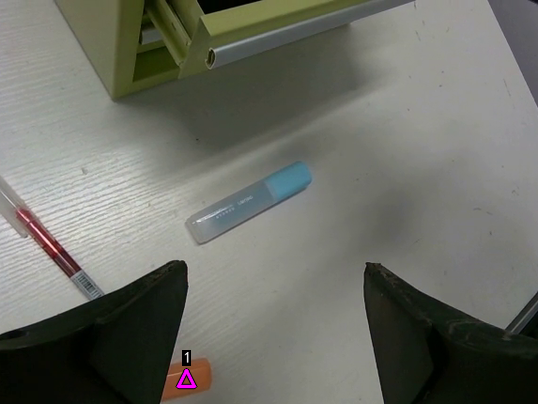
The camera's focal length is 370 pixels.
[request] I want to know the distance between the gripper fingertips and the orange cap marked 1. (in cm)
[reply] 16.1 cm
